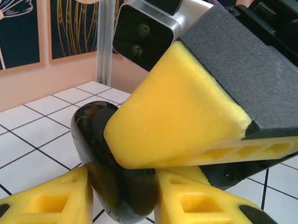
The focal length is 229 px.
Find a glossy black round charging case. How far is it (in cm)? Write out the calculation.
Location: (109, 171)
Endpoints: (82, 106), (145, 216)
Apparent size = √((145 - 82)² + (216 - 106)²) = 127 px
Actual size ≈ 4.4 cm
Depth = focal length × actual size / apparent size = 229 × 4.4 / 127 = 7.9 cm
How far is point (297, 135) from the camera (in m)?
0.066
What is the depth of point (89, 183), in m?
0.083
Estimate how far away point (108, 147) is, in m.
0.074
